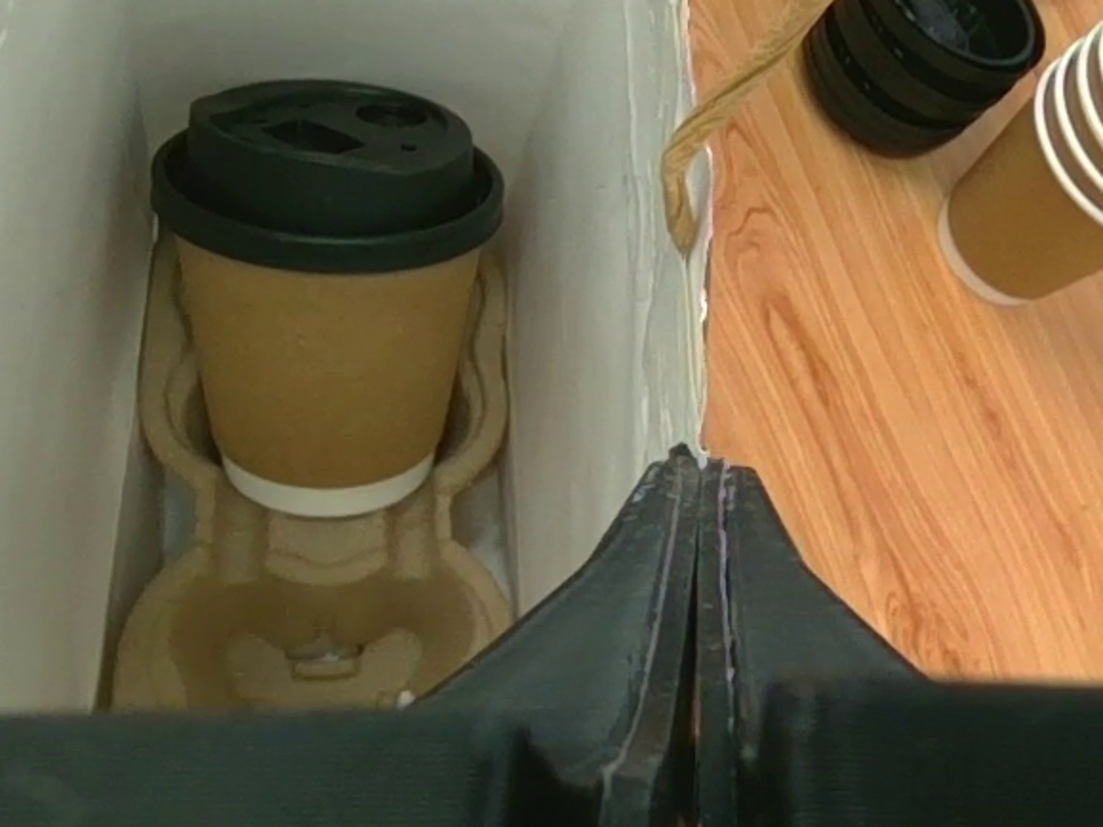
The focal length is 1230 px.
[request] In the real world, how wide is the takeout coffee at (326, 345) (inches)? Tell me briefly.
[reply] 2.8in wide.
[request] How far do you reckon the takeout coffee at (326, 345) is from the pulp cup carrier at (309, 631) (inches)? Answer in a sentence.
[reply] That's roughly 3.6in.
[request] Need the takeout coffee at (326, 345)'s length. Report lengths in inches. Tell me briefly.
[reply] Estimated 4.6in.
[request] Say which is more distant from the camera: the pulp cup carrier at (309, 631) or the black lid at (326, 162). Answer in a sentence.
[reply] My answer is the pulp cup carrier.
